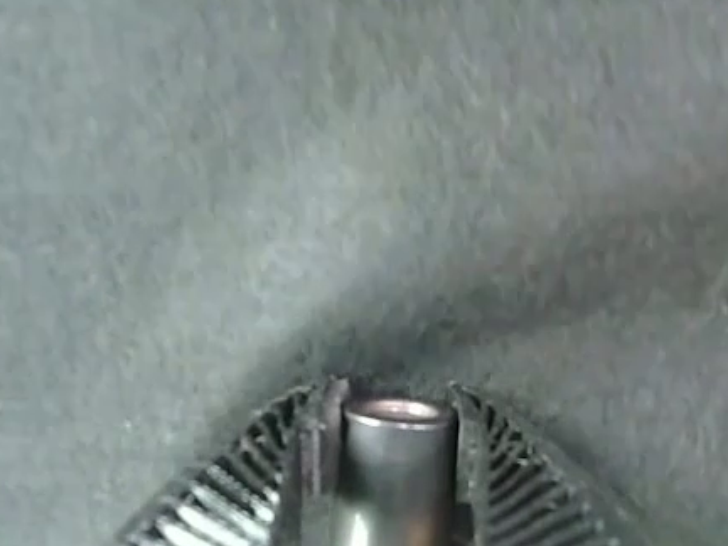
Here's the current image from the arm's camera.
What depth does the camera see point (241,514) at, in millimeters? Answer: 95 mm
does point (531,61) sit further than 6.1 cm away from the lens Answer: yes
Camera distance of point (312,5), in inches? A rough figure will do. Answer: 4 in
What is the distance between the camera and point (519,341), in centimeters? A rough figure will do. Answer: 11 cm
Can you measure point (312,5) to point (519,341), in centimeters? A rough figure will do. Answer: 6 cm
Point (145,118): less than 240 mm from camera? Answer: yes
